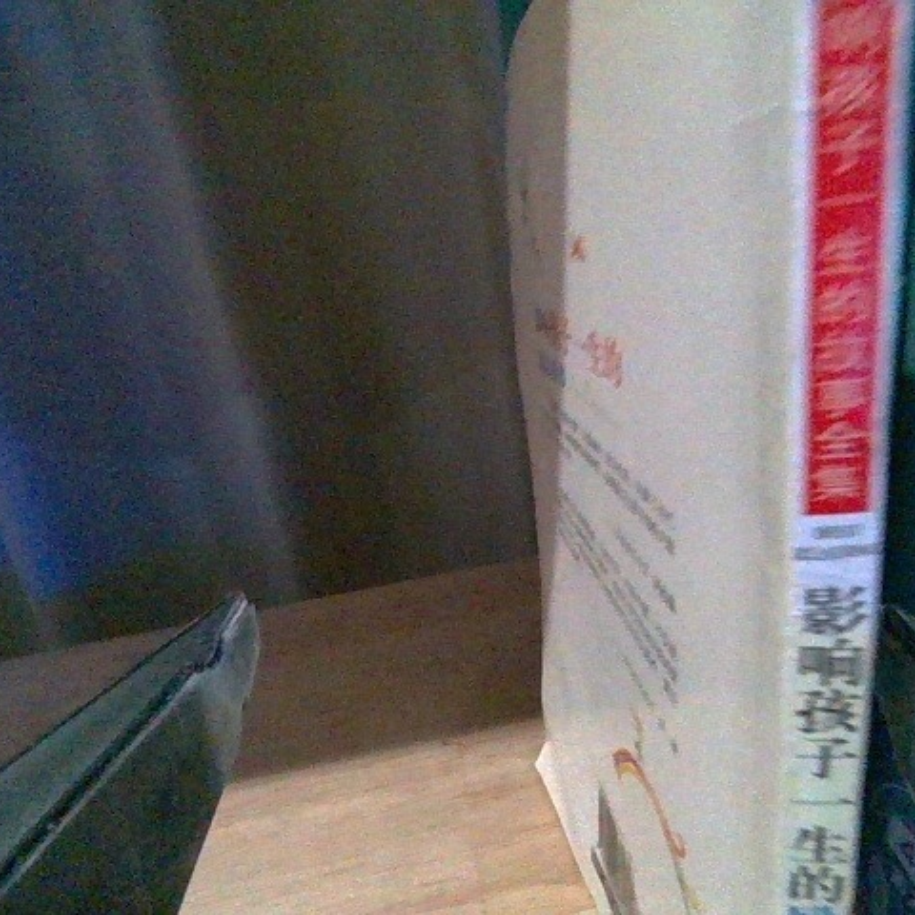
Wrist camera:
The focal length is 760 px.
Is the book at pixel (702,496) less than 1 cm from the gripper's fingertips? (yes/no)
no
